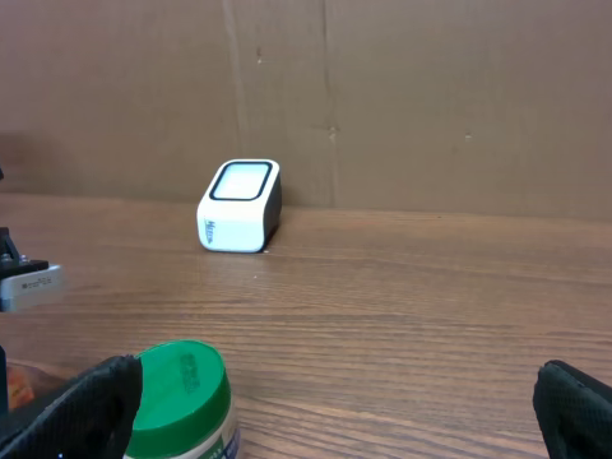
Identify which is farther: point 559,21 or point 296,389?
point 559,21

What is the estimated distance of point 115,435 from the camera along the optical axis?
0.090 m

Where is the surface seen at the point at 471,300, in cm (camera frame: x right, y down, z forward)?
(16.7, 7.1, 40.5)

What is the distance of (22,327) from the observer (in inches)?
17.26

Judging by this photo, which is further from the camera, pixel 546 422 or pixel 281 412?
pixel 281 412

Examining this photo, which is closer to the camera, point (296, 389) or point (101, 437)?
point (101, 437)

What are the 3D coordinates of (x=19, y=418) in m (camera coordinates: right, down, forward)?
(-0.045, 0.030, 0.068)

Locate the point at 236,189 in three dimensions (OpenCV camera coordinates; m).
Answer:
(-0.089, -0.052, 0.548)

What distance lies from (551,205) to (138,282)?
544 mm

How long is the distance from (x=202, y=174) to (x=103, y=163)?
199 millimetres

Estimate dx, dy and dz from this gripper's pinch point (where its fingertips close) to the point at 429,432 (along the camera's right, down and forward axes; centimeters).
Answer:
(7.7, 10.6, 18.4)

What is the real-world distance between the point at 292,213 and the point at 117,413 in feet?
1.817

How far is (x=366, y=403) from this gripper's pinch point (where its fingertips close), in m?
0.236

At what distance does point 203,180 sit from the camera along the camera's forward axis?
0.711m

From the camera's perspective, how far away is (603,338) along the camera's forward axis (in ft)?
1.112

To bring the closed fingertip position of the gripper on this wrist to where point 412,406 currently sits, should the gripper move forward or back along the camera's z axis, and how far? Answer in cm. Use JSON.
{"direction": "forward", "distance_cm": 20.6}

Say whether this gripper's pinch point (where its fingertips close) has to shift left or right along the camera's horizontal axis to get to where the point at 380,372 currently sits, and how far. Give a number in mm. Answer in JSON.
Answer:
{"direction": "right", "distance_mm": 53}

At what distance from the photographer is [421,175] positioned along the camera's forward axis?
587 mm

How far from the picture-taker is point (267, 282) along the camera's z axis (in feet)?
1.551

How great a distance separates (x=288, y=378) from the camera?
1.113 ft

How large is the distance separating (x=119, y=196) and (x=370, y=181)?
467mm

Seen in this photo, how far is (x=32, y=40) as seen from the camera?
2.312 ft

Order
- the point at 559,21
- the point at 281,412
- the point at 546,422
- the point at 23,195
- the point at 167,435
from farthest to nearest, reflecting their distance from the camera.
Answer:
the point at 23,195
the point at 559,21
the point at 281,412
the point at 167,435
the point at 546,422

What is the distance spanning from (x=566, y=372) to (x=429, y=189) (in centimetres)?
53.5

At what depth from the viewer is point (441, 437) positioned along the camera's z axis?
0.275 m

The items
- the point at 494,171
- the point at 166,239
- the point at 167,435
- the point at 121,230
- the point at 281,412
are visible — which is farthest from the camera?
the point at 121,230

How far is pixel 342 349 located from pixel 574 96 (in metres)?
0.421
